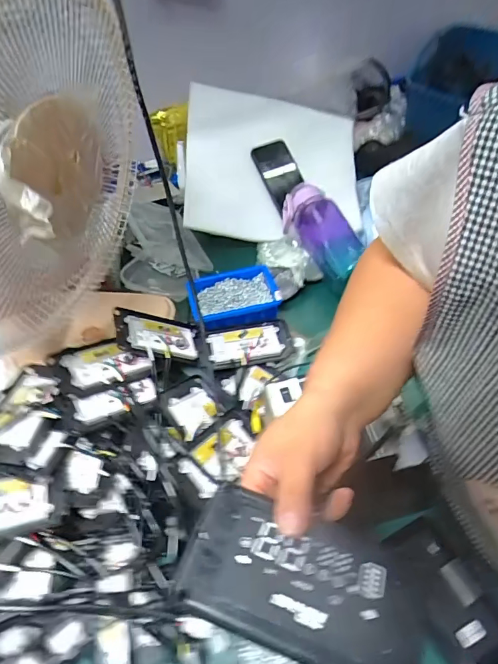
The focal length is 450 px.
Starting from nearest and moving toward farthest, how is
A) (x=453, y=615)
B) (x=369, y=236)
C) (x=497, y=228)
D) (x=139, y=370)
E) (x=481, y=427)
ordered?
(x=497, y=228), (x=481, y=427), (x=453, y=615), (x=139, y=370), (x=369, y=236)

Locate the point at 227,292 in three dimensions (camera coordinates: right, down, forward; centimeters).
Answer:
(-3.8, -7.0, 79.5)

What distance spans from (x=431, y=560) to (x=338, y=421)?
1.049ft

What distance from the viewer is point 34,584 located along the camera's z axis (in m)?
0.52

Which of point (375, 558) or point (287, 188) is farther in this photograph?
point (287, 188)

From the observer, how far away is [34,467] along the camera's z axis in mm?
569

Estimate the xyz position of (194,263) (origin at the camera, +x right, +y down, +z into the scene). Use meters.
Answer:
(-0.106, -0.132, 0.874)

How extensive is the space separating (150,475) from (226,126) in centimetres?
66.8

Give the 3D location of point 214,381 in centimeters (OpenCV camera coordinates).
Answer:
(-5.5, 7.8, 70.9)

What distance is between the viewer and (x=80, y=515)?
559mm

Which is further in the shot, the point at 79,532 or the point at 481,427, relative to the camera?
the point at 79,532

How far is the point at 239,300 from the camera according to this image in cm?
78.7

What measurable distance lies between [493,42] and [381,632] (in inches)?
52.95

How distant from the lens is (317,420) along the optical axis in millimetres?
339

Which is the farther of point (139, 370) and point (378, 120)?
point (378, 120)

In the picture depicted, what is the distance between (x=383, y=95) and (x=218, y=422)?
3.085 feet

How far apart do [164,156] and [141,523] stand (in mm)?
768

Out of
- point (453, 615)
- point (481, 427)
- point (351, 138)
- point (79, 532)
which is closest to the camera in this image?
point (481, 427)

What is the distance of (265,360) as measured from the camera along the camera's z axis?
0.73 m

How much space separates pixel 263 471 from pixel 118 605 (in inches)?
12.38

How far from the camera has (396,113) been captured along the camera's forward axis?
1.11 meters

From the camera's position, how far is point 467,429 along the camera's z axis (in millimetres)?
339

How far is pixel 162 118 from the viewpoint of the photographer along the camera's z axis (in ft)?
3.17
